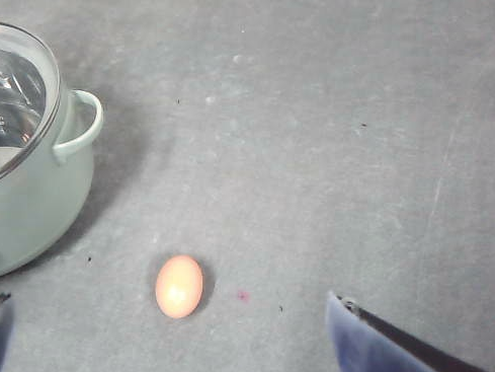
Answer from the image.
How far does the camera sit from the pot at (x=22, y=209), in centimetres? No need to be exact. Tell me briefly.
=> Depth: 39 cm.
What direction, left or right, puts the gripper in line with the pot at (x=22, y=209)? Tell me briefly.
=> Confirmed: left.
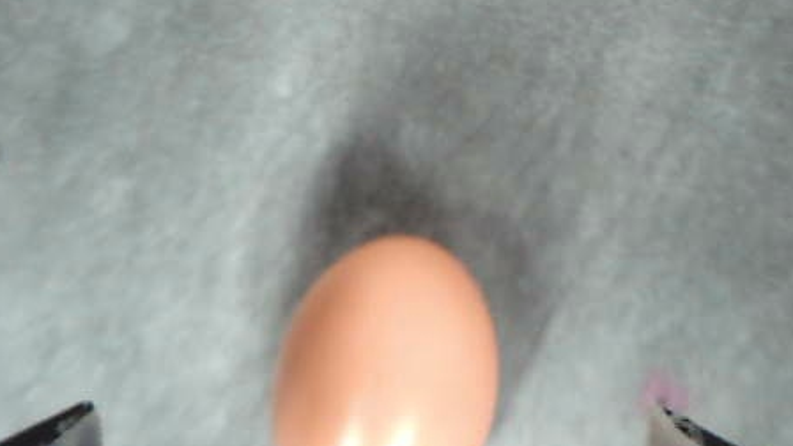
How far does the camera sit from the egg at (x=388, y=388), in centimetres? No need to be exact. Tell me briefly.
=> Depth: 15 cm.
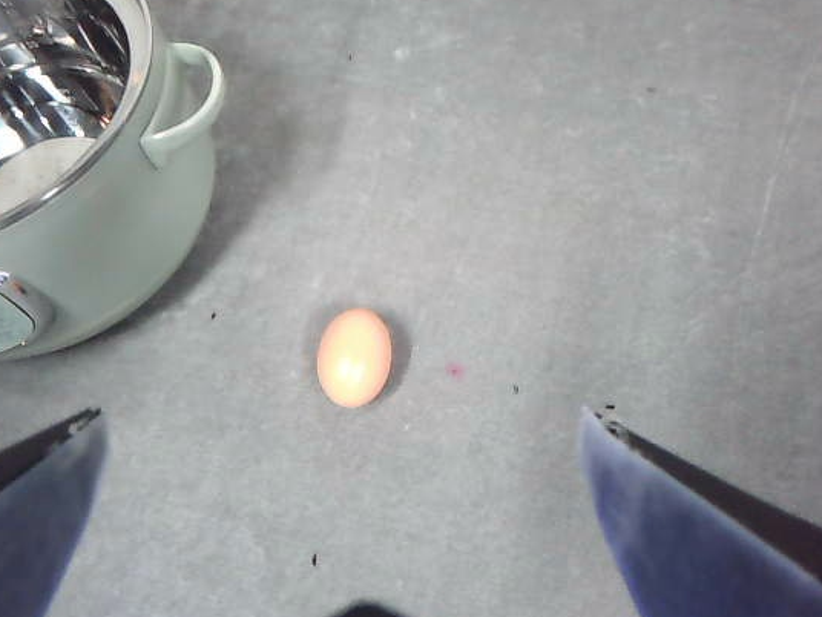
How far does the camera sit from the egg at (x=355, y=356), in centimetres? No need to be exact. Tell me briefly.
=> Depth: 39 cm.
